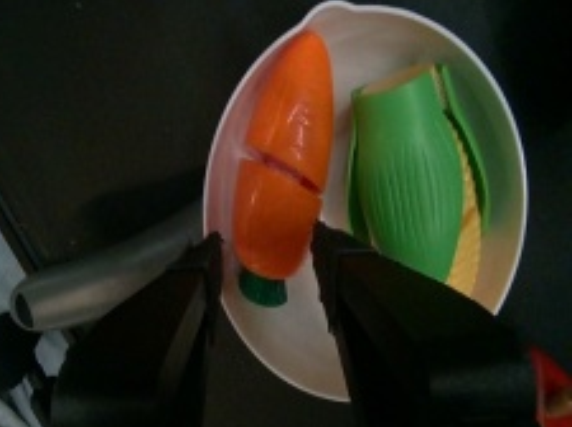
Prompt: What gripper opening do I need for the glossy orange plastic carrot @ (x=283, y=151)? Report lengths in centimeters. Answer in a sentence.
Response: The glossy orange plastic carrot @ (x=283, y=151) has a width of 3.2 centimeters.

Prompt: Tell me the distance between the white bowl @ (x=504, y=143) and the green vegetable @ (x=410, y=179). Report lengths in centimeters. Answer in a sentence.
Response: In the real scene, the white bowl @ (x=504, y=143) and the green vegetable @ (x=410, y=179) are separated by 3.4 centimeters, point to point.

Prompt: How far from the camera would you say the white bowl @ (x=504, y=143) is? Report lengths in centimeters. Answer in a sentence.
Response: From the viewpoint of this photo, the white bowl @ (x=504, y=143) is 13.6 centimeters away.

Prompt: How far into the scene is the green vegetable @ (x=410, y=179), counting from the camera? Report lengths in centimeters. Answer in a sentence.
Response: The distance between the lens and the green vegetable @ (x=410, y=179) is 13.5 centimeters.

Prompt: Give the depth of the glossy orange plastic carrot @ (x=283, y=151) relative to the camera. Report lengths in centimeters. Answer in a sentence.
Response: The range from the camera to the glossy orange plastic carrot @ (x=283, y=151) is 15.2 centimeters.

